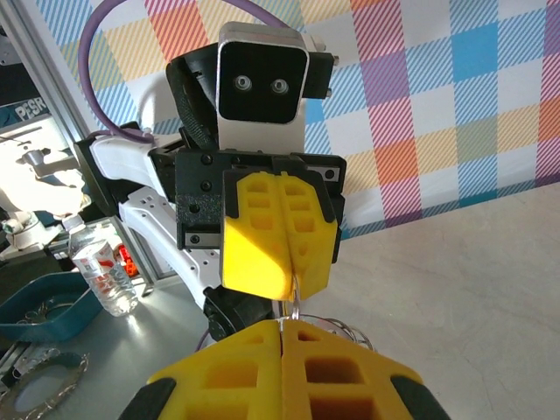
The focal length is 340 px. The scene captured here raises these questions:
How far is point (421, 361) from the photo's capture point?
1.465 ft

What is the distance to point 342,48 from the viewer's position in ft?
2.085

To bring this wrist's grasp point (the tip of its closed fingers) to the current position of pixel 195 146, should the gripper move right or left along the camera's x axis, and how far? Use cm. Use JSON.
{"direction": "left", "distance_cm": 6.8}

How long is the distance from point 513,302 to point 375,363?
538 mm

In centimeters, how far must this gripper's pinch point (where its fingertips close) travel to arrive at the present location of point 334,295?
53.1

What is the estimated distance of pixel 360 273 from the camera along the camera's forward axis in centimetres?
63.5

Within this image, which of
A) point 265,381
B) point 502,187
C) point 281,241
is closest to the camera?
point 265,381

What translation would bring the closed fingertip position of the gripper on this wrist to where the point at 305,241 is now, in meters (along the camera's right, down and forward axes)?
(0.011, -0.023, 0.049)

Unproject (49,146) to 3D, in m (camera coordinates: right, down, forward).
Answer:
(-0.567, -0.162, 0.853)

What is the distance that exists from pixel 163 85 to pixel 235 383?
67.4cm

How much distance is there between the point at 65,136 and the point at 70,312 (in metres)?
0.346

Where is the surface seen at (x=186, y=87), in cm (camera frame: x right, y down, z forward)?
(-6.3, -8.7, 24.0)

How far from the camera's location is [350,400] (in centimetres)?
5.9

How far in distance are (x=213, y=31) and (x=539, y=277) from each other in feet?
2.204

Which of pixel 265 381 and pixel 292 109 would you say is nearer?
pixel 265 381

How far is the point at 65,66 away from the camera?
2.052 ft

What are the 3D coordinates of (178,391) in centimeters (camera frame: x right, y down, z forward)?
(-1.7, 3.2, 6.0)

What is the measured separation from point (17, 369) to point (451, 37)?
1.029 meters

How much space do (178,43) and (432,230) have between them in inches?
23.81

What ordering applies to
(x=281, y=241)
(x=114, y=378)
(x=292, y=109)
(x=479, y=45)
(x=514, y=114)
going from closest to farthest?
1. (x=281, y=241)
2. (x=292, y=109)
3. (x=114, y=378)
4. (x=479, y=45)
5. (x=514, y=114)

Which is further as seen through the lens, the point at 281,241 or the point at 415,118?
the point at 415,118

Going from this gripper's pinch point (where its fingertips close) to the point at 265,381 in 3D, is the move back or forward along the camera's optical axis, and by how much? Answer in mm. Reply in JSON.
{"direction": "back", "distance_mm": 30}

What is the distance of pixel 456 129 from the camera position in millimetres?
716

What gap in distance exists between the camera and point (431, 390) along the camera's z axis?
0.411 metres

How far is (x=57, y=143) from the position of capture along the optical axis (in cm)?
85.0

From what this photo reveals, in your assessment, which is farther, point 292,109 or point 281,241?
point 292,109

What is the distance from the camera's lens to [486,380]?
40.4cm
